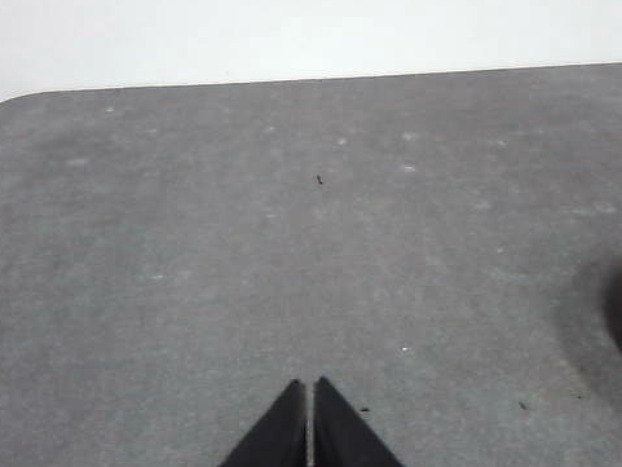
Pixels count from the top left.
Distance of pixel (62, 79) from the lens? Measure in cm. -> 68.5cm.
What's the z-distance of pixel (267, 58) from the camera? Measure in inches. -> 27.1in.
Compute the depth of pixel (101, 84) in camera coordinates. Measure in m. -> 0.691m.
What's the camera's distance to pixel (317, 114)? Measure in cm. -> 60.8cm.
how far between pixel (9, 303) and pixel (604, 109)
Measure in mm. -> 556mm.
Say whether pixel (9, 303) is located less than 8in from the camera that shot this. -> No.
